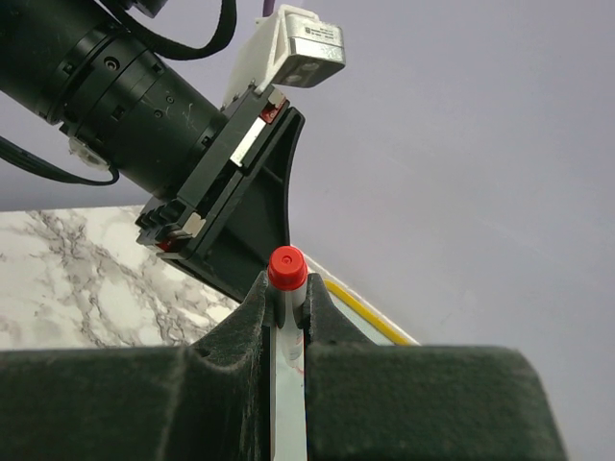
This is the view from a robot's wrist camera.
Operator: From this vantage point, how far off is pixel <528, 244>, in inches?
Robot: Approximately 21.8 in.
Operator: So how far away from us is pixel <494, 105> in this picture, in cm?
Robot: Pixel <494, 105> sits about 56.0 cm away.
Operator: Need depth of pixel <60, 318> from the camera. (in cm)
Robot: I'd say 36.3 cm.
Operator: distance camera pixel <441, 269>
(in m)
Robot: About 0.623 m.
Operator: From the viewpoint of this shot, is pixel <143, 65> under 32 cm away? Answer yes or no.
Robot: Yes.
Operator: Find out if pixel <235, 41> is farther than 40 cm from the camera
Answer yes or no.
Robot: Yes.
